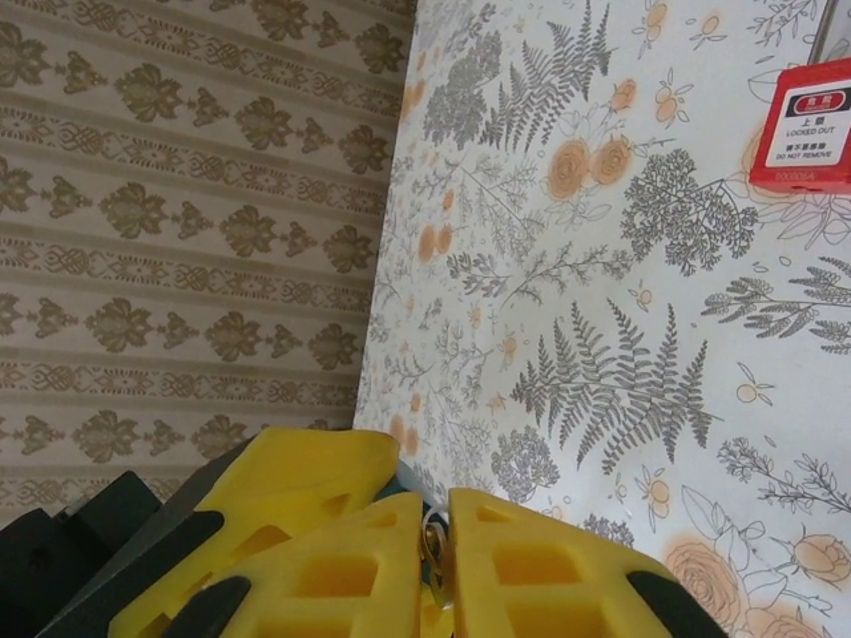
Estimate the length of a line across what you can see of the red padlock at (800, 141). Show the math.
True size ≈ 4.8 cm
Edges: (800, 67), (800, 192)
Size in pixels = 192 − 67 = 125 px
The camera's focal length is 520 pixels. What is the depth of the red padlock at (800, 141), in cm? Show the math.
Distance = focal length × true size / size in pixels = 520 × 4.8 / 125 = 20.0 cm
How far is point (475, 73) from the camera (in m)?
0.488
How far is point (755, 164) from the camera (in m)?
0.210
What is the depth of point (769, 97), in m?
0.229
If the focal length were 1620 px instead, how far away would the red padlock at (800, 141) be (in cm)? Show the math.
Distance = focal length × true size / size in pixels = 1620 × 4.8 / 125 = 62.2 cm
